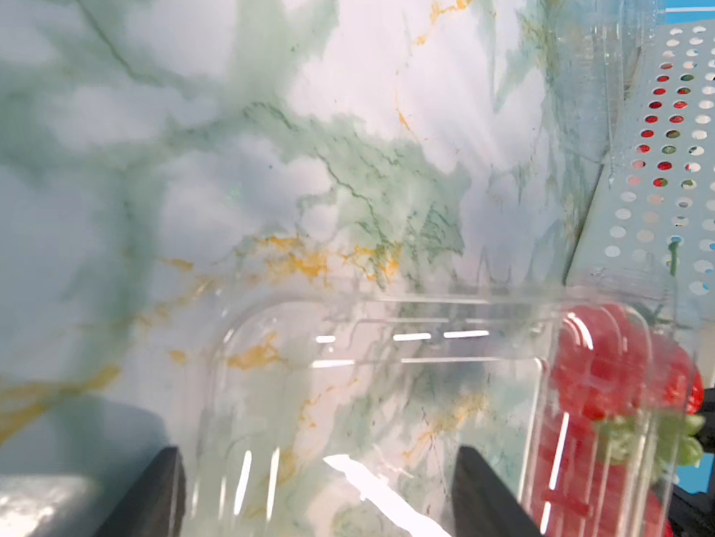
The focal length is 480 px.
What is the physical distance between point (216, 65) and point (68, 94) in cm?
3.0

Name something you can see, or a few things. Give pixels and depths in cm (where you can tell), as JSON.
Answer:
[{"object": "berries", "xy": [596, 370]}, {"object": "white perforated basket", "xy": [677, 154], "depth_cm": 35.7}]

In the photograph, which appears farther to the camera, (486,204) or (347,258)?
(486,204)

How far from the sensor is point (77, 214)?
74 millimetres

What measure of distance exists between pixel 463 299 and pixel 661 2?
43.8cm

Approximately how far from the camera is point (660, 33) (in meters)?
0.43

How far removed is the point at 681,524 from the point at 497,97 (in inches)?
7.00

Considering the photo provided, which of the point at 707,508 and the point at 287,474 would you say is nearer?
the point at 287,474

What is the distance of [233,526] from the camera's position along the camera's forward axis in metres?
0.12

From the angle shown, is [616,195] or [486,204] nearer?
[486,204]

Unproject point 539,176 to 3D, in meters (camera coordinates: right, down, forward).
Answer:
(0.095, -0.047, 0.263)

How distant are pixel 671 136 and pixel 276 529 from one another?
38.1 centimetres

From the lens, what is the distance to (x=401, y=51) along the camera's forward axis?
5.43 inches

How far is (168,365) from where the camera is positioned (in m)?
0.10

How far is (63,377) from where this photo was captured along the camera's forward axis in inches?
3.10

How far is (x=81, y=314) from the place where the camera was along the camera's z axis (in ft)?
0.26

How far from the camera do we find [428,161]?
164 millimetres

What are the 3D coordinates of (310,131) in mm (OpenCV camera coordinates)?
(-12, -32, 114)
